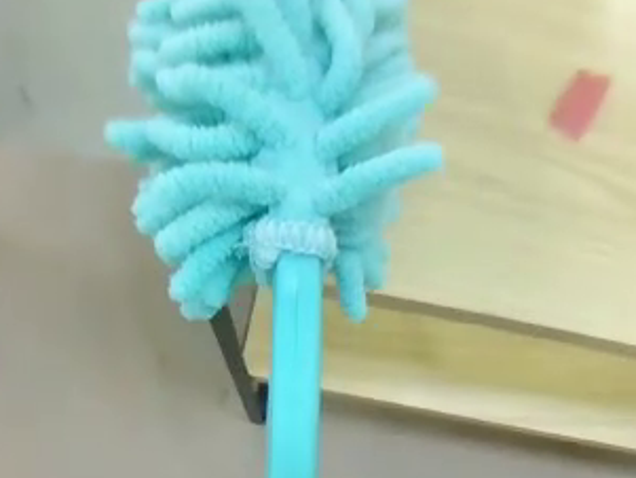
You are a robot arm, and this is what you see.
- nearer the camera? the fluffy teal duster near [282, 87] or the spot at pixel [453, 187]
- the fluffy teal duster near [282, 87]
- Is it more than 100 cm from the camera to the spot at pixel [79, 426]?
- nope
- What depth would a depth sensor at the camera report for the spot at pixel [375, 237]?
- roughly 14.9 cm
- Does the spot at pixel [265, 223] fall at a range of less than 6 cm from the camera?
- nope
- depth from camera for the spot at pixel [271, 259]
- roughly 13.8 cm
- The spot at pixel [263, 111] is less than 6 cm from camera, true?
- nope
